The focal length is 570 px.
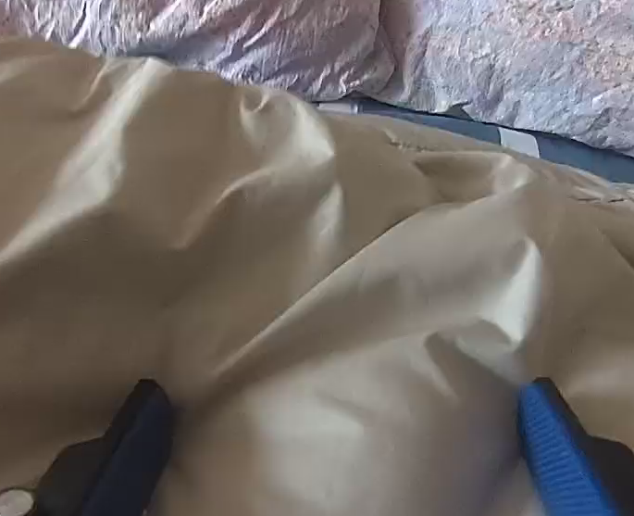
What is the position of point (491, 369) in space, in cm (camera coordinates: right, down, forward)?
(3.6, 2.3, 11.2)

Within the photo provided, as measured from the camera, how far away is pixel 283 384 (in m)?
0.11

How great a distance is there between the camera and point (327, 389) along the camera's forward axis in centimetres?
10.8

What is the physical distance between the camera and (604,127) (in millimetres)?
364

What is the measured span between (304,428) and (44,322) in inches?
2.17

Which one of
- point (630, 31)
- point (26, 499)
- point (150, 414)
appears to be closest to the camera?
point (26, 499)

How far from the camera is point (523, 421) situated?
108mm

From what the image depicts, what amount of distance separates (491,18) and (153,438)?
0.36 metres

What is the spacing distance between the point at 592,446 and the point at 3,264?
0.12 meters

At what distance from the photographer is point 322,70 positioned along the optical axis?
388mm

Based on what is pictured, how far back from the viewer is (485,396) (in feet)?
0.36

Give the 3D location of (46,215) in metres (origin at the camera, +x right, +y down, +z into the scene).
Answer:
(-0.056, -0.008, 0.107)

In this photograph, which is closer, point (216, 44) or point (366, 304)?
point (366, 304)

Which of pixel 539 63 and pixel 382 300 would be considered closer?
pixel 382 300

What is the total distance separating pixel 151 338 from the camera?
0.367ft

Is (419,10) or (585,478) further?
(419,10)

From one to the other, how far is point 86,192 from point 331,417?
0.220 feet

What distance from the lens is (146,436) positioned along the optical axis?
0.10 m

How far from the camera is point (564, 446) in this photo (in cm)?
9.0

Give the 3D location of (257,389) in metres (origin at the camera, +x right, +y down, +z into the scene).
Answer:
(-0.012, 0.026, 0.111)

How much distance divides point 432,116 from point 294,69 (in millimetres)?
105

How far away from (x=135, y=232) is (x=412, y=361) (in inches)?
2.39

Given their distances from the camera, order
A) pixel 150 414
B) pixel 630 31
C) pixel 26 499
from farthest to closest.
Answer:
1. pixel 630 31
2. pixel 150 414
3. pixel 26 499
